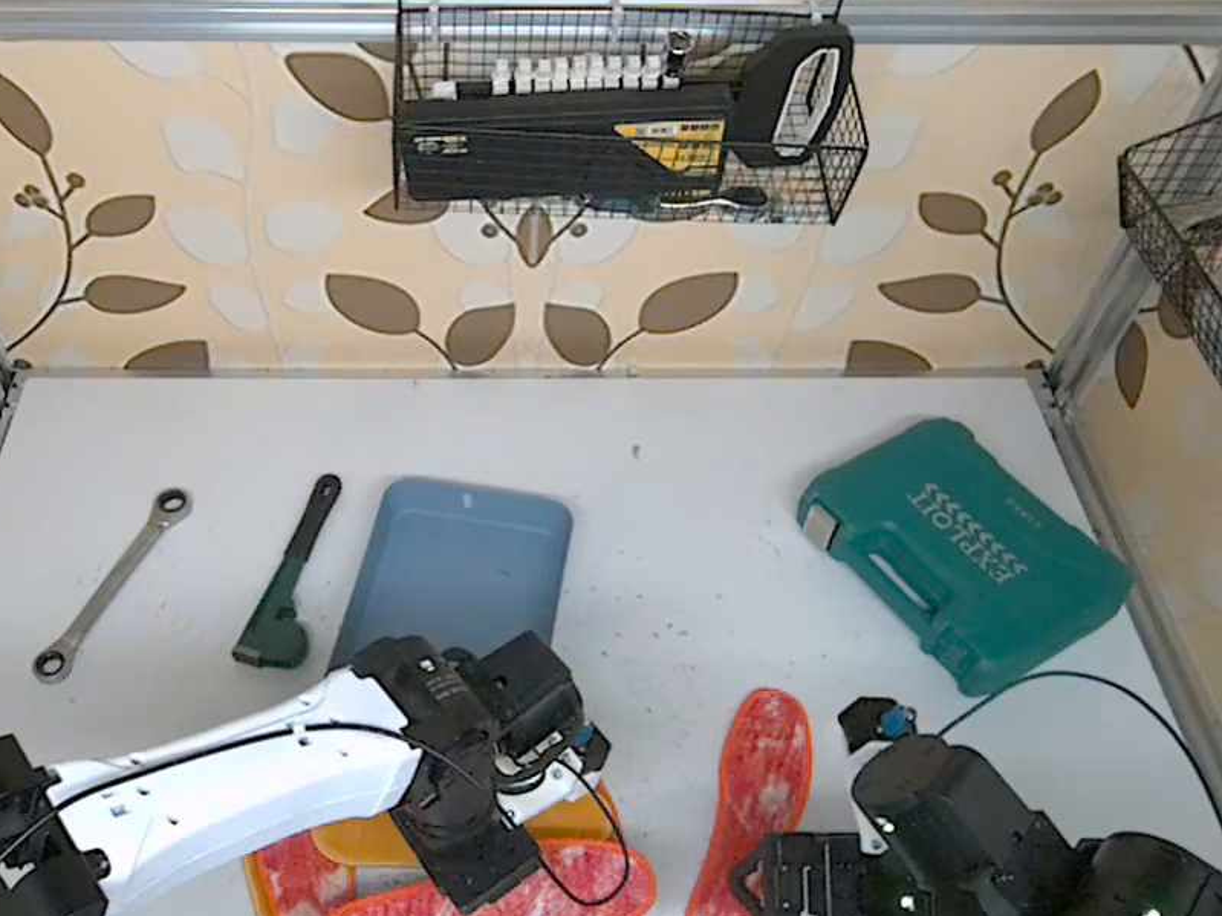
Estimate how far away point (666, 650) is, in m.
1.022
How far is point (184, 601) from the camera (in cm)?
104.8
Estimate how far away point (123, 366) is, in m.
1.270
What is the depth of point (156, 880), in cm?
47.0
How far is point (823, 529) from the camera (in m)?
1.052
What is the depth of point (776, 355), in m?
1.247
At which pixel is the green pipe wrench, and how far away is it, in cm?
(276, 636), 101.1 cm
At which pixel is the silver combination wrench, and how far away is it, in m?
(54, 665), 1.002 m
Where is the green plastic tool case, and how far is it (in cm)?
(1002, 587), 99.9 cm
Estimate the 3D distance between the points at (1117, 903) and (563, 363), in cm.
83.2
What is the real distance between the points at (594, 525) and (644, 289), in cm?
26.1
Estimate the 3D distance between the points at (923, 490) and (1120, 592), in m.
0.192
